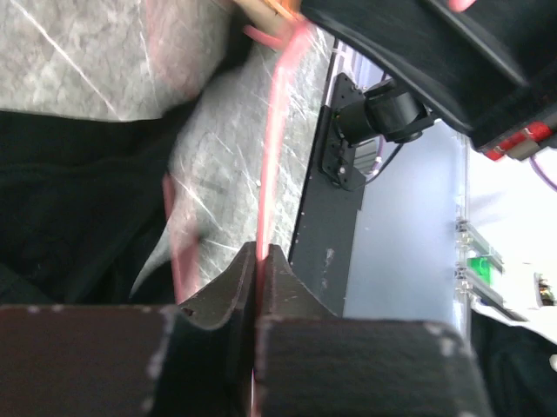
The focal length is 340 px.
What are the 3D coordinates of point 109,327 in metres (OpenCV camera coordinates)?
(-0.016, 0.011, 0.033)

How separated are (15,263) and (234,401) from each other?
0.228 metres

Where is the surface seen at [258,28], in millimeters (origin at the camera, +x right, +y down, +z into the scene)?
(-26, -245, 454)

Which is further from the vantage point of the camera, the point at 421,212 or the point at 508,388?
the point at 508,388

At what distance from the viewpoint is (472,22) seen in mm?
107

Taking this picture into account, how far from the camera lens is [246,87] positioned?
441 mm

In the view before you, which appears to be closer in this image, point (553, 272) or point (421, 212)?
point (421, 212)

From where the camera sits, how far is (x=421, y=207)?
0.722 meters

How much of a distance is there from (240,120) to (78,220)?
23.6 centimetres

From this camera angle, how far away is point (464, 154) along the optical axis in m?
0.950

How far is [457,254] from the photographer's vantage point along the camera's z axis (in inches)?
32.00

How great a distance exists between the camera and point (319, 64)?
557 mm

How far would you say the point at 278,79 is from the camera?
485 mm

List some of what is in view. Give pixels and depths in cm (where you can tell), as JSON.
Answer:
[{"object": "black cloth", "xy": [79, 209], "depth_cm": 25.3}, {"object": "hanger", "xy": [277, 130]}]

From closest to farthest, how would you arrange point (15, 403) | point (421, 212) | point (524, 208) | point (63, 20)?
point (15, 403)
point (63, 20)
point (421, 212)
point (524, 208)

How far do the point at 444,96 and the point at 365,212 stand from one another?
0.459m

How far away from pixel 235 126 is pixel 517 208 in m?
1.271

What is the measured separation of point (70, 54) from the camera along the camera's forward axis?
30.5cm
